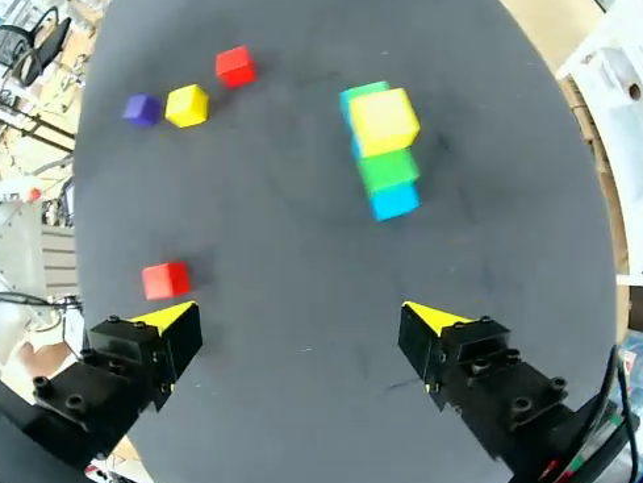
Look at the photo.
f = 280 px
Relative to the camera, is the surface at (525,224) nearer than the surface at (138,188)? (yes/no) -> yes
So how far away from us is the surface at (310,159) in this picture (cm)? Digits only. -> 24.0
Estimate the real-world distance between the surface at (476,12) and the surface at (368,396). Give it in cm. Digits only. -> 46.4
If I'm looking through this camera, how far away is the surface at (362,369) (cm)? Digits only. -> 22.8
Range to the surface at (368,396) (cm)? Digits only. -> 22.6
